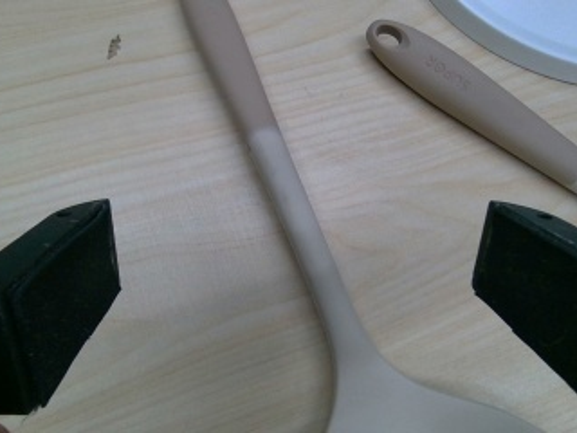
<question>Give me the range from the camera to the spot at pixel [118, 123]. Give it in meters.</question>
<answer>The spot at pixel [118, 123] sits about 0.182 meters away.</answer>
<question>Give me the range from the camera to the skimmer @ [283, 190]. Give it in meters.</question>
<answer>The skimmer @ [283, 190] sits about 0.158 meters away.</answer>
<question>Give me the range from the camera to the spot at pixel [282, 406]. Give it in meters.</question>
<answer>The spot at pixel [282, 406] sits about 0.145 meters away.</answer>
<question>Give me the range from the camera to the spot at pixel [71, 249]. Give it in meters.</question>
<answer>The spot at pixel [71, 249] sits about 0.075 meters away.</answer>
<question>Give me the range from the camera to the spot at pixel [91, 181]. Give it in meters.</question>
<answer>The spot at pixel [91, 181] sits about 0.171 meters away.</answer>
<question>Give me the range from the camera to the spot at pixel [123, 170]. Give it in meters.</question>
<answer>The spot at pixel [123, 170] sits about 0.174 meters away.</answer>
